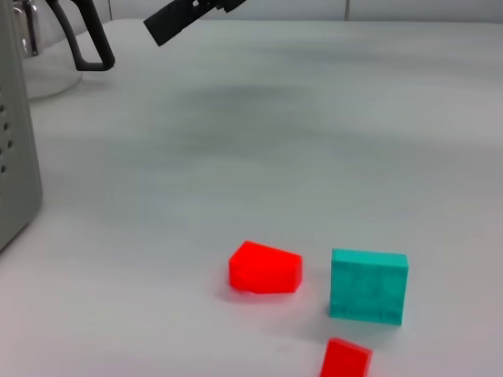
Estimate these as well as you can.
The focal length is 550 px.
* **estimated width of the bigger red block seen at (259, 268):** 23mm.
